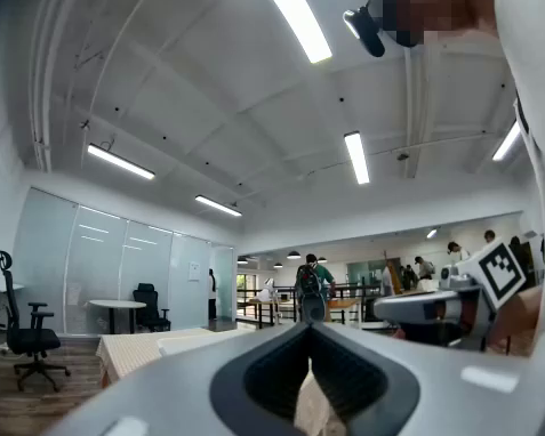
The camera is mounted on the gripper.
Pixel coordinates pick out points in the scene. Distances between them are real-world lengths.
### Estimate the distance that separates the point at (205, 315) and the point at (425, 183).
6.16 metres.

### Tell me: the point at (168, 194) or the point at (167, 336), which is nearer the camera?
The point at (167, 336).

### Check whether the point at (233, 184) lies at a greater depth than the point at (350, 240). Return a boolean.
True

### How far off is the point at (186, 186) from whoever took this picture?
4.35 metres.

